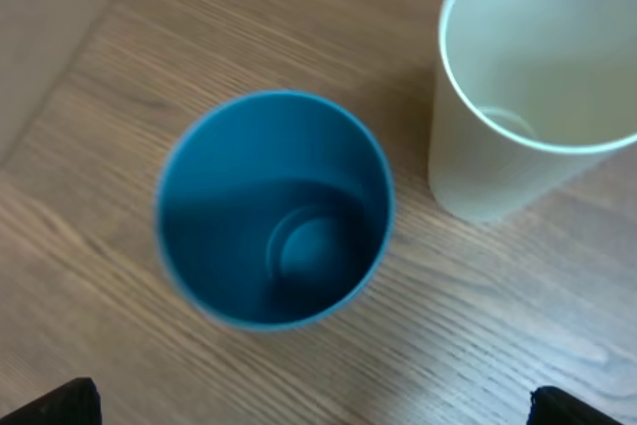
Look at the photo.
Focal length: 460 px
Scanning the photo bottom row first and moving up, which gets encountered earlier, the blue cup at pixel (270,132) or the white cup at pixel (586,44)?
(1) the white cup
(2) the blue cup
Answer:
2
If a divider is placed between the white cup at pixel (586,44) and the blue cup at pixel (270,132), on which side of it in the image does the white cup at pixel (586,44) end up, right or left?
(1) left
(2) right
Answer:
2
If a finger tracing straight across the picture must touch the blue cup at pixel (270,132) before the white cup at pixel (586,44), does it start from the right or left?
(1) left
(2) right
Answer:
1
